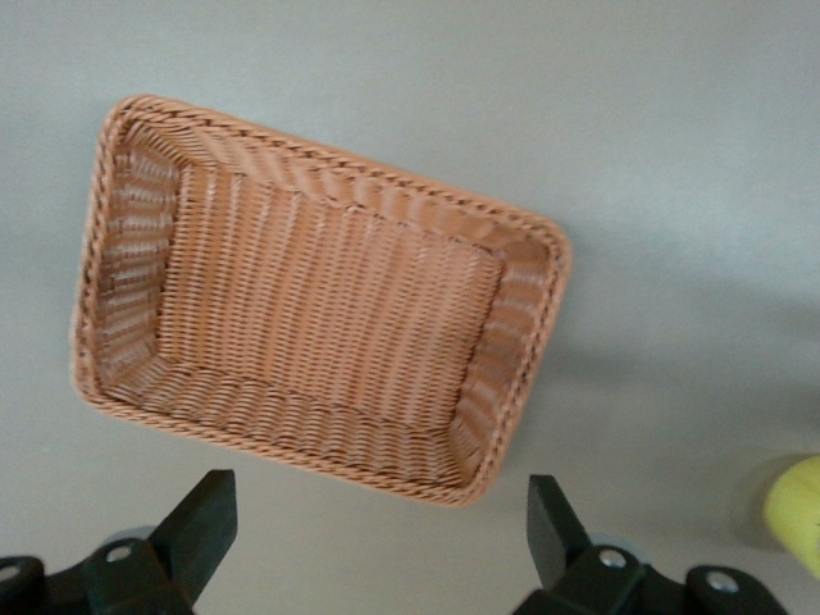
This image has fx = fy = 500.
> Self-check: in my camera frame, up or down to aim at the brown basket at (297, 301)?
(A) up
(B) down
A
> How far sideways must you move the gripper to be aligned with the brown basket?
(A) 9.0 centimeters to the left
(B) 9.0 centimeters to the right
A
> Please report the distance between the lens and the brown basket.
(A) 42.6 centimeters
(B) 24.7 centimeters
A
